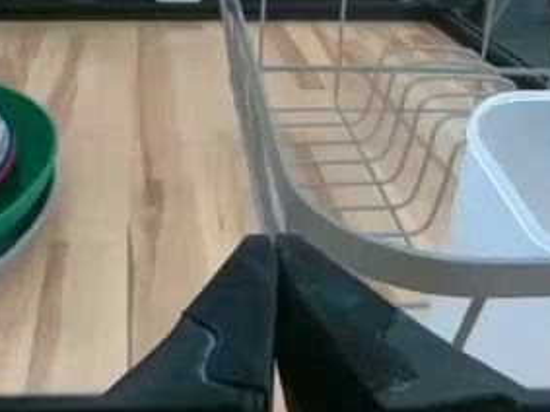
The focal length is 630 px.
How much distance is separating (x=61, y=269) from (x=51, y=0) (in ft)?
1.517

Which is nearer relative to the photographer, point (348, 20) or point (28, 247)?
point (28, 247)

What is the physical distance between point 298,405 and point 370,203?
1.048ft

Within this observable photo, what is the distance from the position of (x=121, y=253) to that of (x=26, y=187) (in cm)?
6.2

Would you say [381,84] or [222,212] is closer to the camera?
[222,212]

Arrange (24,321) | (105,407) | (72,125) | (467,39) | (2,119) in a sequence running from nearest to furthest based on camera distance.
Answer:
(105,407), (24,321), (2,119), (72,125), (467,39)

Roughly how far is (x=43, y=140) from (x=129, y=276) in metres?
0.102

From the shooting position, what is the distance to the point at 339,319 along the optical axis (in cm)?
7.6

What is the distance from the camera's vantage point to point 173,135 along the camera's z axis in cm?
46.6

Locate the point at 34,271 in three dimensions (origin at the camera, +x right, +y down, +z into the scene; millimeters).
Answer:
(-127, 34, 327)

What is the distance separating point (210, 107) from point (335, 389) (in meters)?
0.454

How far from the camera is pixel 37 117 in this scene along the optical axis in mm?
391

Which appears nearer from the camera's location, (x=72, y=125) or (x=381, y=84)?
(x=72, y=125)

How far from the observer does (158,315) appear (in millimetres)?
308

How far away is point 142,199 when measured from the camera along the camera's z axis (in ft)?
1.287

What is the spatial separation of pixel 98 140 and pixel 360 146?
191 mm

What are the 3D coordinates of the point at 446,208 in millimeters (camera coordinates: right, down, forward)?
(104, 1, 399)

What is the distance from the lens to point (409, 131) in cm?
49.5

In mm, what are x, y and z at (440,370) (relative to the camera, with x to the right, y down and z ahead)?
(16, 16, 65)

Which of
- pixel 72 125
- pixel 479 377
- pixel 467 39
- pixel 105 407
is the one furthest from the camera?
pixel 467 39

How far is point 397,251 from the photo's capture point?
0.456ft

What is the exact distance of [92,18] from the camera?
2.283 feet

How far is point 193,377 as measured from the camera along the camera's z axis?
0.062 meters
